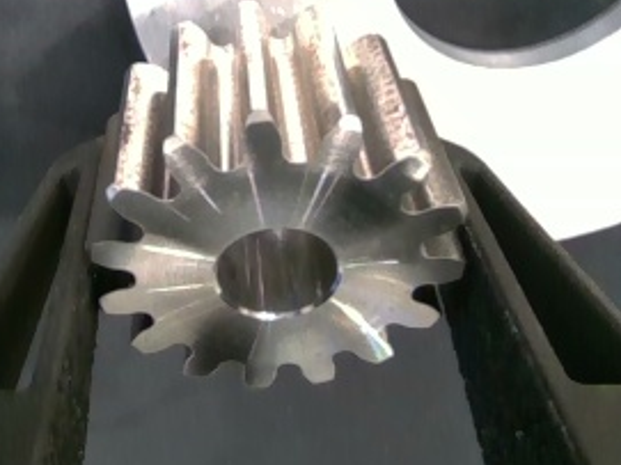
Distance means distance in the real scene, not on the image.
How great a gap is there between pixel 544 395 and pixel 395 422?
0.499ft

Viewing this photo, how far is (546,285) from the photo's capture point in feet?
0.314

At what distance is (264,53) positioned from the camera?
98 mm

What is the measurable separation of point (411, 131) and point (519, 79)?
0.208 feet

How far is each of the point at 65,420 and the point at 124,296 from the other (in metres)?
0.023

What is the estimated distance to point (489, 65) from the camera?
145mm

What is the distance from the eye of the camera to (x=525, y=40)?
0.147 metres

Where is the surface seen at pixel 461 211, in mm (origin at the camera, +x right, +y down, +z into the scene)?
(18, -3, 96)

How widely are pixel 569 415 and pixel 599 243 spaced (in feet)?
0.390

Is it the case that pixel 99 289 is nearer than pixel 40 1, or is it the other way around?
pixel 99 289

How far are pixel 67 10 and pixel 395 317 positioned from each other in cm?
8.3

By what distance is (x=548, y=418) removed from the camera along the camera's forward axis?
0.079 m

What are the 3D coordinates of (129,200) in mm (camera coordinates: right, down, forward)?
(-22, -4, 86)

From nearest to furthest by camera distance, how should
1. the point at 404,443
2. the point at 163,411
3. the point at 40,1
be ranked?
the point at 40,1, the point at 163,411, the point at 404,443

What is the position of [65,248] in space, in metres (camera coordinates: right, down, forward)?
(-0.032, 0.002, 0.092)

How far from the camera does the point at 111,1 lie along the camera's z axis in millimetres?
133

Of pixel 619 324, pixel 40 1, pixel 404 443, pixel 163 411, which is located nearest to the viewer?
pixel 619 324

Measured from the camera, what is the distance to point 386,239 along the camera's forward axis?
0.097 m

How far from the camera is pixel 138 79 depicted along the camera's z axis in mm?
100

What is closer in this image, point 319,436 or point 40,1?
point 40,1

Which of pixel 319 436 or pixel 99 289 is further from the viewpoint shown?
pixel 319 436

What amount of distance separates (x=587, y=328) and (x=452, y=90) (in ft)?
0.222

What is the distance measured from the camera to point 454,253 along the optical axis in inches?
3.93
